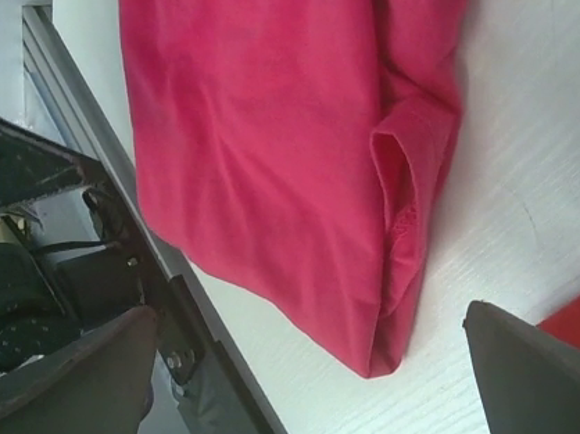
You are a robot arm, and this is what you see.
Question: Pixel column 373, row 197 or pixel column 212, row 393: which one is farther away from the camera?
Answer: pixel column 212, row 393

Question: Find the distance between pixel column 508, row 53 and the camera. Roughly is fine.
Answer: 0.17 m

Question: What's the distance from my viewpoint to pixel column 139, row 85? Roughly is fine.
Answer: 0.28 m

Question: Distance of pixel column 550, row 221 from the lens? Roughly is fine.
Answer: 0.17 m

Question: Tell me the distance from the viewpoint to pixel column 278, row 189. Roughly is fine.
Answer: 0.24 m

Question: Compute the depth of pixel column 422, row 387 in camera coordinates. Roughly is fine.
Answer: 0.23 m

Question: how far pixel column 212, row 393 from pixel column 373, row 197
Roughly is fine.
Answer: 0.29 m

